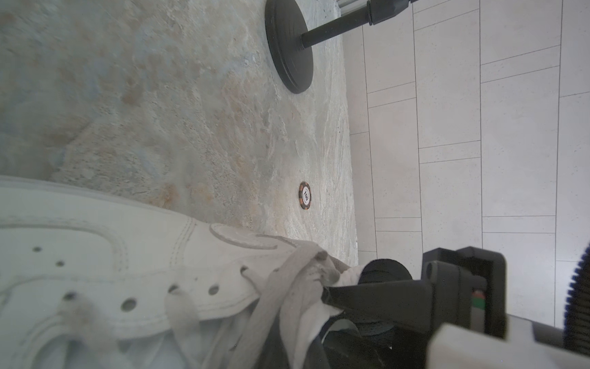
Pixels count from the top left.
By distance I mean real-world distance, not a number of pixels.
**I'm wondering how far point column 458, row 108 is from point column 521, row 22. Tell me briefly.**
Just about 18 centimeters.

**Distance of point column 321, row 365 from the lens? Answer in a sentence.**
Point column 321, row 365 sits about 6 centimeters away.

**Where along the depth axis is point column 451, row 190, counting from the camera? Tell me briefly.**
Looks like 58 centimeters.

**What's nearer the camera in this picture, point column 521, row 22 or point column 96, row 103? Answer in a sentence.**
The closer one is point column 96, row 103.

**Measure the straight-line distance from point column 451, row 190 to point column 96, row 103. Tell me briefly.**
~68 centimeters

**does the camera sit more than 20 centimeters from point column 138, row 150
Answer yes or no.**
No

